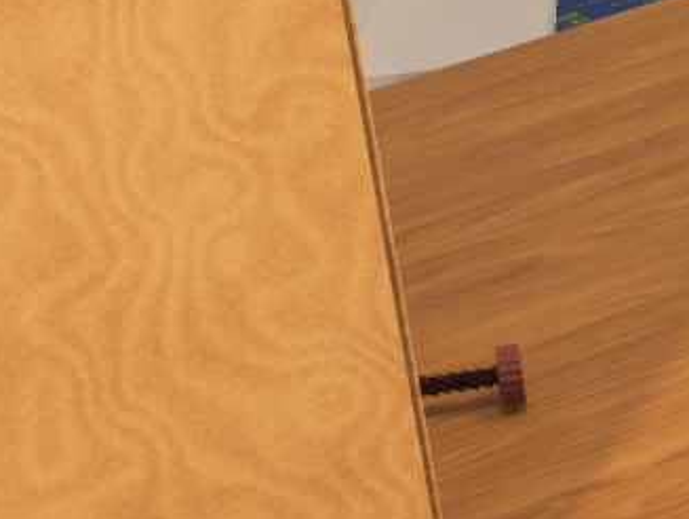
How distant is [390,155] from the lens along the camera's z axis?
3.328 ft

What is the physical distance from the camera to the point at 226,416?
55.3 centimetres

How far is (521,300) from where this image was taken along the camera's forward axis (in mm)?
838

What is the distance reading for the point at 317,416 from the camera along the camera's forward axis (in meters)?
0.559

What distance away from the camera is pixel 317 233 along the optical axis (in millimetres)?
536

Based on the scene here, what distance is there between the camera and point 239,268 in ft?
1.755

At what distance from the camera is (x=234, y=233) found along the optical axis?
1.740 feet

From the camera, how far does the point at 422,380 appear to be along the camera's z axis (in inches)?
29.81
